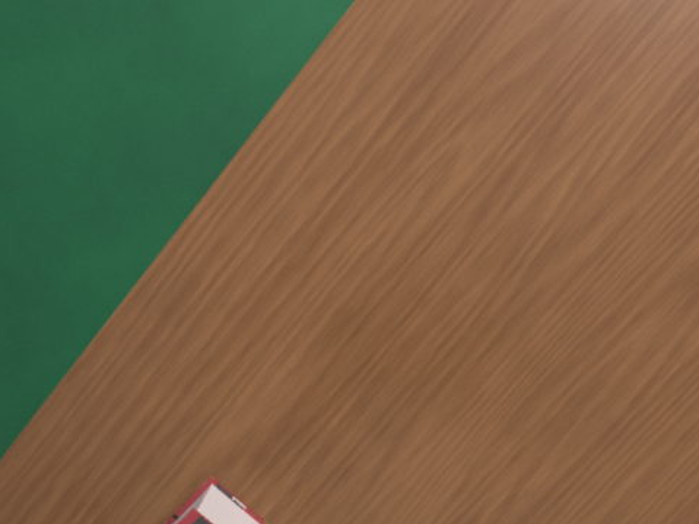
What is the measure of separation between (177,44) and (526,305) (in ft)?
0.45

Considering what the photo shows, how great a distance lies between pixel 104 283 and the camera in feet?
0.70

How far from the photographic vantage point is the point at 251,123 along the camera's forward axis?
20.2 cm

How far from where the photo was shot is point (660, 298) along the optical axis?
201 millimetres

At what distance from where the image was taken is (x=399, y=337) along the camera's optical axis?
209mm

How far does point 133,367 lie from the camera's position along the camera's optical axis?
21.7cm

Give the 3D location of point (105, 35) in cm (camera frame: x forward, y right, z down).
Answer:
(20.1, -7.4, -6.9)

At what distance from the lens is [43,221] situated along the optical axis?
212mm

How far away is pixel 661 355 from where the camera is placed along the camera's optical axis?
0.20m

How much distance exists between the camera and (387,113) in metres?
0.20

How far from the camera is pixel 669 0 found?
0.19 metres

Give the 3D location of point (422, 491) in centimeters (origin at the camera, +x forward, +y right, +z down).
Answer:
(21.8, 2.5, 7.9)

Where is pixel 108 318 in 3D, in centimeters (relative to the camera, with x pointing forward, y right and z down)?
(21.6, -7.9, 1.9)

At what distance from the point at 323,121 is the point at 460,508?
139 mm
